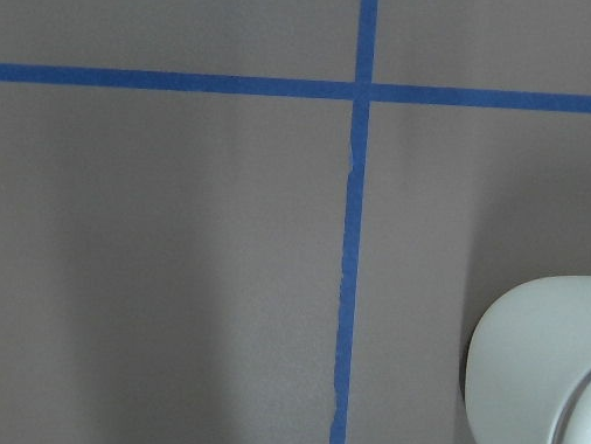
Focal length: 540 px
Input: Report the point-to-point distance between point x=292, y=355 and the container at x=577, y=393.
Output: 6.7 inches
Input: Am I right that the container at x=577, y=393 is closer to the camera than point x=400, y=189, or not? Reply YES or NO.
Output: YES
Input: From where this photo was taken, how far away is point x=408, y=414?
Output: 13.3 inches
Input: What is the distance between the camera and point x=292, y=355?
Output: 13.1 inches
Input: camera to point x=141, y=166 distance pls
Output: 12.5 inches
